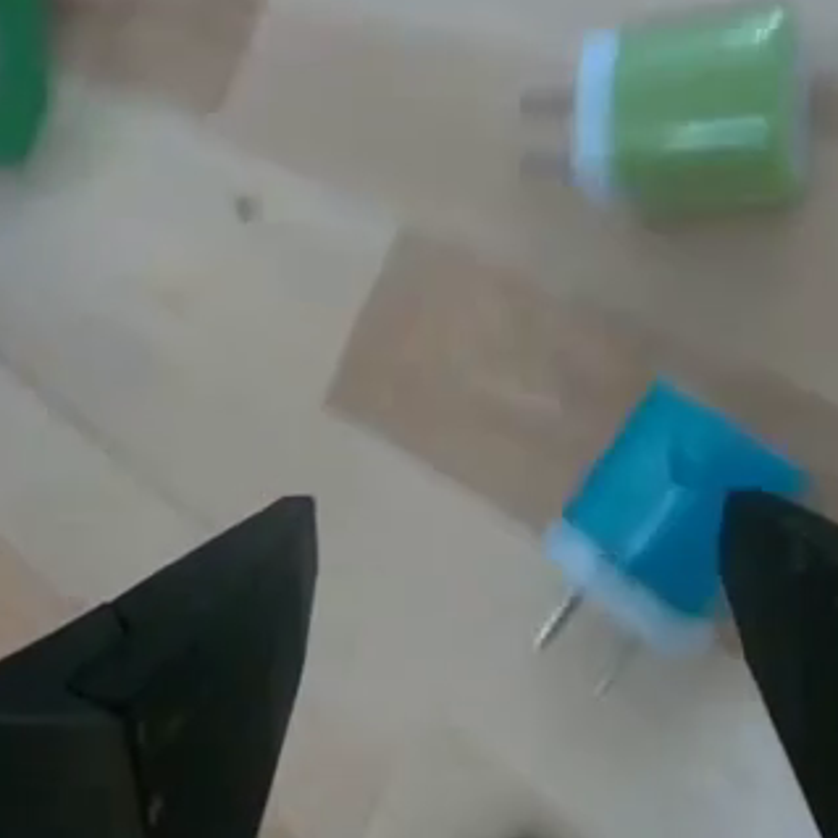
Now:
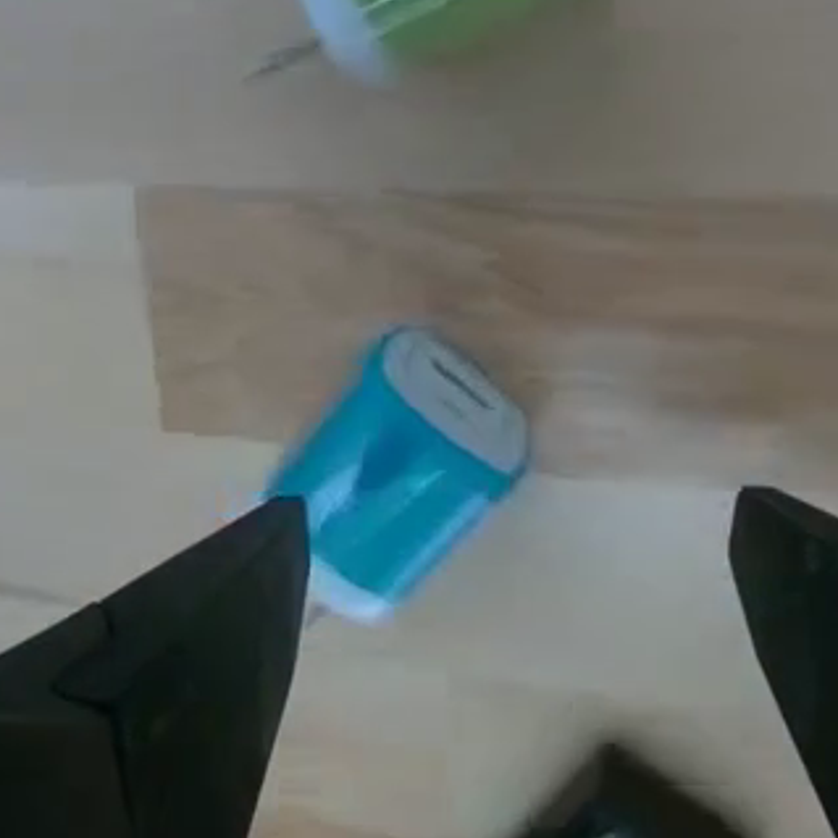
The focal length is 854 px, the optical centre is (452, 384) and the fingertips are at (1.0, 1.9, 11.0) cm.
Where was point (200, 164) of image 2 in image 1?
[452, 224]
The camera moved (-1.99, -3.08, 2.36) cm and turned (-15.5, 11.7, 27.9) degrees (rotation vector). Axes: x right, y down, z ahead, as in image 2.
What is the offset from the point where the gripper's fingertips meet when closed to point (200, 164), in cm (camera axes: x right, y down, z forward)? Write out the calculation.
Match in image 1: (452, 224)
Lens distortion: small
Without the rotation = (452, 224) rotated by (15.5, -11.7, -27.9) degrees = (127, 32)
Disparity in y = 32 - 164 = -132 px
Pixels from centre = 32 - 384 = -352 px
Depth = (focal length · move down - pixels from centre · move ahead) / disparity = (854 · (-3.08) - (-352) · 2.36) / (-132) = (-2630.32 - (-830.72)) / (-132) = -1799.6 / (-132) = 13.6 cm
Right of the camera = (x - centre x) · depth / focal length = (200 - 452) · 13.6 / 854 = -4.0 cm
Down from the camera = (y - centre y) · depth / focal length = (164 - 384) · 13.6 / 854 = -3.5 cm
From the fingertips = (right, down, depth) - fingertips = (-4.0, -3.5, 13.6) - (1.0, 1.9, 11.0) = (-5.0, -5.4, 2.6) cm
Between the fingers? no
